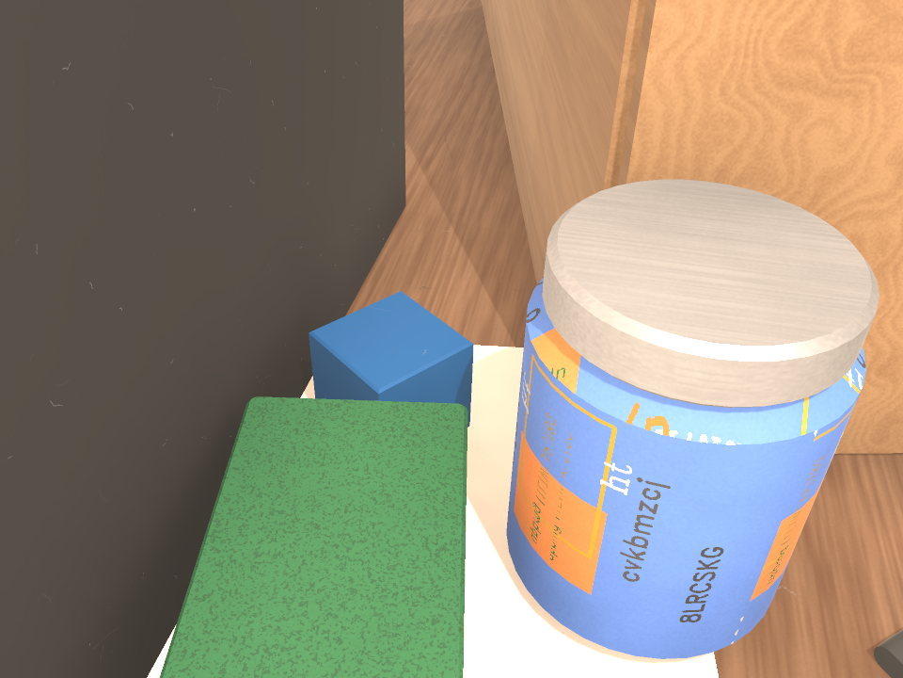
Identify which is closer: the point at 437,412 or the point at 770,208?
the point at 770,208

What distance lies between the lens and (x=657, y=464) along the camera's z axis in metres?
0.17

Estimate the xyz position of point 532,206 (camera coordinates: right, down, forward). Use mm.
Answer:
(34, -55, 353)

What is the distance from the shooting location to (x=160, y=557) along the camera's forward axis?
0.20 metres

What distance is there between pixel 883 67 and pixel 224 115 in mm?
152

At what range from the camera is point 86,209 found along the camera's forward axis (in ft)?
0.50

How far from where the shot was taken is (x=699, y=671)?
211mm

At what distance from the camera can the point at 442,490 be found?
0.21 m

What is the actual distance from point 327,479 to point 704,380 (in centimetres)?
9.7

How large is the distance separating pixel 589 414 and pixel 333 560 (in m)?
0.07

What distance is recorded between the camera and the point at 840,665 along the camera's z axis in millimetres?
215

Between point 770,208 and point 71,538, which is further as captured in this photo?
point 770,208

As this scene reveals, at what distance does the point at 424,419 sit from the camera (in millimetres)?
227

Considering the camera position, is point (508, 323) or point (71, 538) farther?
point (508, 323)

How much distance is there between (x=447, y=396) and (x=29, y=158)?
147 mm

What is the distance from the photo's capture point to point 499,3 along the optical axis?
49.6cm

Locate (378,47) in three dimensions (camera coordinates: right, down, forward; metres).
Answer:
(-0.027, -0.106, 0.312)
